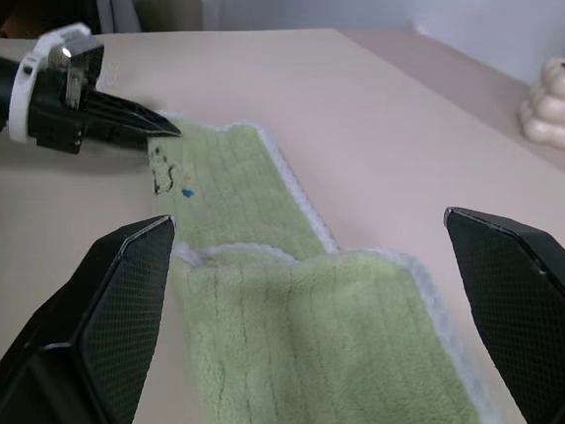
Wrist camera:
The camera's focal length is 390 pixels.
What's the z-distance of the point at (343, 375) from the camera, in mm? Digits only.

184

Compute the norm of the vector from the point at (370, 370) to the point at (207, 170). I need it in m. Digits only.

0.20

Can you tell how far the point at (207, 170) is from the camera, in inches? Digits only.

13

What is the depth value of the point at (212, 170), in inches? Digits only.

13

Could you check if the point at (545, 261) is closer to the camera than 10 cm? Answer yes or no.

yes

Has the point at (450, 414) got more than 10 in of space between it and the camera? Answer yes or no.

no

